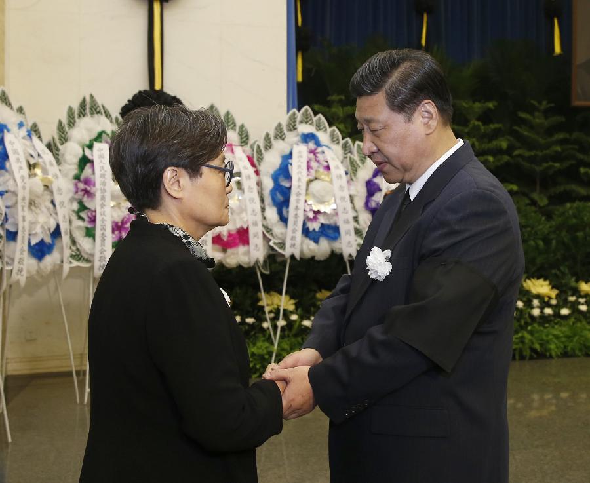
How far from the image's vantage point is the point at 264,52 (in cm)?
566

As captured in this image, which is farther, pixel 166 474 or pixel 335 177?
pixel 335 177

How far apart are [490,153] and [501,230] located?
7.63 meters

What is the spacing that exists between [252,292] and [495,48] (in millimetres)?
5334

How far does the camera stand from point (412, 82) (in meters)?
1.88

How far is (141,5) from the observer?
5445mm

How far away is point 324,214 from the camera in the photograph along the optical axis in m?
4.43

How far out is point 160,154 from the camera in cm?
152

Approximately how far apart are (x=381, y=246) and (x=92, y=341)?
2.70 ft

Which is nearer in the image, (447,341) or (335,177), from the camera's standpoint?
(447,341)

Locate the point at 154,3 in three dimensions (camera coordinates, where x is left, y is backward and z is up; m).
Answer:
(1.04, -5.41, 1.76)

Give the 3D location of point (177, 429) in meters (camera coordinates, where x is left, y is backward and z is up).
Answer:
(0.23, -1.44, -0.37)

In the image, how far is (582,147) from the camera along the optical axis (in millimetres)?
9461

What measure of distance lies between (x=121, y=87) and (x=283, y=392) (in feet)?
13.4

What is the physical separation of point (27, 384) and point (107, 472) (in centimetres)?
402

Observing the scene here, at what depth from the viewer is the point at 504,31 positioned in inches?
378

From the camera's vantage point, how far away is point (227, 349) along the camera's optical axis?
4.66ft

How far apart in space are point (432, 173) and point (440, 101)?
7.4 inches

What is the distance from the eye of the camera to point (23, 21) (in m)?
5.27

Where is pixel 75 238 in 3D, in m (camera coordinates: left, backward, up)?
(1.28, -4.26, 0.02)

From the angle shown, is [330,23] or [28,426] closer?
[28,426]

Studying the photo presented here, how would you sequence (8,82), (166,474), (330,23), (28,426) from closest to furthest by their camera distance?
(166,474) → (28,426) → (8,82) → (330,23)

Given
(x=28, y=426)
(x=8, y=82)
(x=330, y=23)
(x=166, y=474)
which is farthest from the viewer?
(x=330, y=23)
